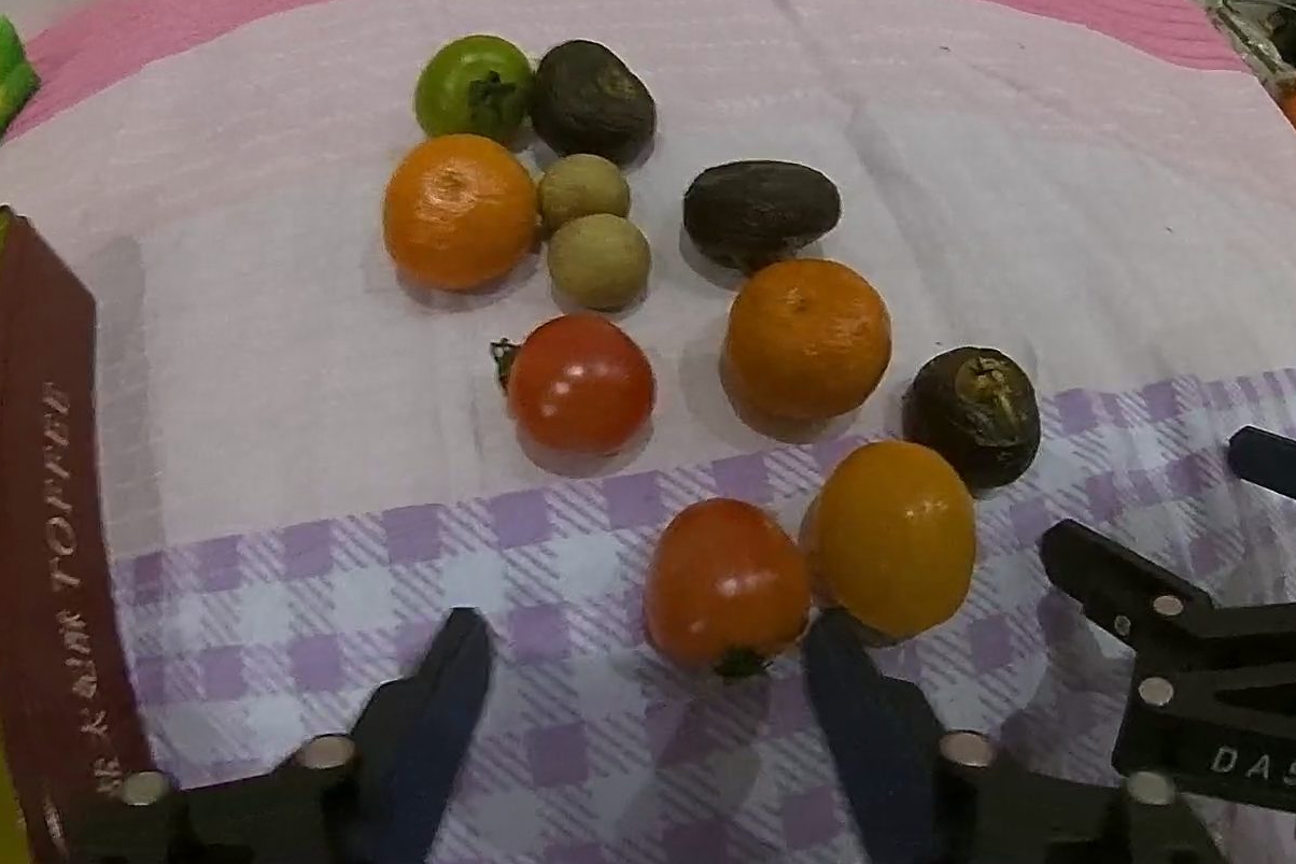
Operator: Which sits in front relative to the camera, the yellow-orange fruit located at (891, 536) or the green tomato located at (472, 84)?
Robot: yellow-orange fruit
Operator: Not the length, the width: how wide is the red tomato located at (579, 384)? Answer in millimeters. Leave out the unit.
Robot: 32
Operator: Along the viewing direction, how far away is the checked cloth located at (547, 795)? Answer in millimeters. Leave out the unit.
Robot: 124
